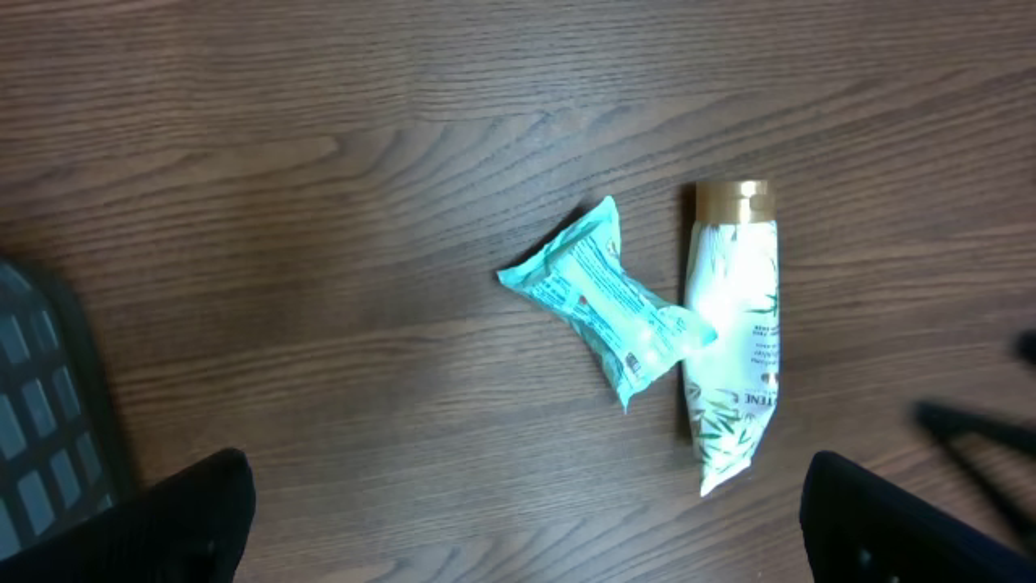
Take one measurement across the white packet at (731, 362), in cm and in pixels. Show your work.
Actual size ≈ 19.8 cm
Endpoints: (731, 182), (731, 476)
Apparent size = 476 - 182 = 294 px
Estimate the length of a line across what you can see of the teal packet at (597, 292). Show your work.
Actual size ≈ 11.2 cm
Endpoints: (555, 238), (661, 375)
Apparent size = √((661 - 555)² + (375 - 238)²) = 173 px
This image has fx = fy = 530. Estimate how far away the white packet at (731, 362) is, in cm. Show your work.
Depth = focal length × actual size / apparent size = 530 × 19.8 / 294 = 35.7 cm
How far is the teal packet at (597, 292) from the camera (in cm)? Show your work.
Depth = focal length × actual size / apparent size = 530 × 11.2 / 173 = 34.3 cm
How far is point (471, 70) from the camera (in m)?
0.325
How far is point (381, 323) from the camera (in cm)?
34.0
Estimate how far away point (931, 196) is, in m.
0.386
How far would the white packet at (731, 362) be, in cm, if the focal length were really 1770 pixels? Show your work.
Depth = focal length × actual size / apparent size = 1770 × 19.8 / 294 = 119.2 cm
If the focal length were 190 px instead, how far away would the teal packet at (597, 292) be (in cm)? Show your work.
Depth = focal length × actual size / apparent size = 190 × 11.2 / 173 = 12.3 cm
